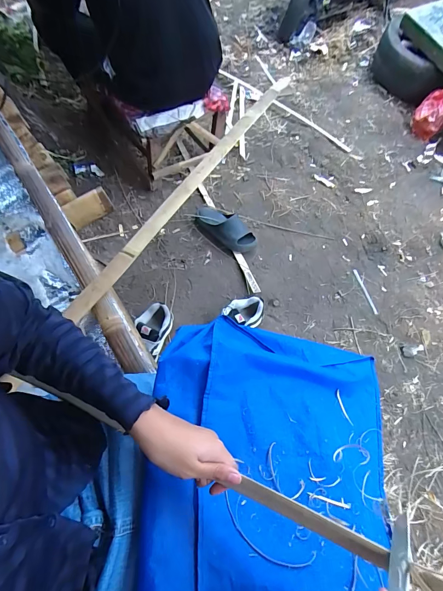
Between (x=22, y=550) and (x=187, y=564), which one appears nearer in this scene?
(x=22, y=550)

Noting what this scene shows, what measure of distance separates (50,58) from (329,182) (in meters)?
1.343

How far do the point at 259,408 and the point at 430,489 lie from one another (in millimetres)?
953

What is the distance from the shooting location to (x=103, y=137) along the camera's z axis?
1.561 m

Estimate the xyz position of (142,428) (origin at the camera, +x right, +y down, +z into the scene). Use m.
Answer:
(-0.080, 0.140, 0.319)

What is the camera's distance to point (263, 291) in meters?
1.292

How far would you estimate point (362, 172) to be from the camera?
5.478 ft

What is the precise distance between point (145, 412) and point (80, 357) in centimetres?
10.2

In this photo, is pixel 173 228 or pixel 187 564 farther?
pixel 173 228

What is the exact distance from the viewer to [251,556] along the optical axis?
0.351 meters

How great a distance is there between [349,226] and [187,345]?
1.279 metres

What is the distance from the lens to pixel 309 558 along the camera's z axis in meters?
0.357

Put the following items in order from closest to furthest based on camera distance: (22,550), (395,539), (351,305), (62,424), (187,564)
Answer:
(22,550) < (395,539) < (187,564) < (62,424) < (351,305)

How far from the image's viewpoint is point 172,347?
47.0cm

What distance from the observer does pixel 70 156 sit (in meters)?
1.467

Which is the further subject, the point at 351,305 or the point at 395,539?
the point at 351,305

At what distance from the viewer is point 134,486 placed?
380mm

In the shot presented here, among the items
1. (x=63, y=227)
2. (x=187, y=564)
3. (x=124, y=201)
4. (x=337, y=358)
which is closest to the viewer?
(x=187, y=564)

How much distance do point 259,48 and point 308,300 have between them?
6.083 ft

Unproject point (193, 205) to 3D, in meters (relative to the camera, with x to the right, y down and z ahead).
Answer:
(-0.120, -0.377, 1.481)

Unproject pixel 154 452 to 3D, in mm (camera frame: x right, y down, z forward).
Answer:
(-68, 165, 316)

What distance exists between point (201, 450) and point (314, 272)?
3.806ft

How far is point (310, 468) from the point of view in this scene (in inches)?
17.27
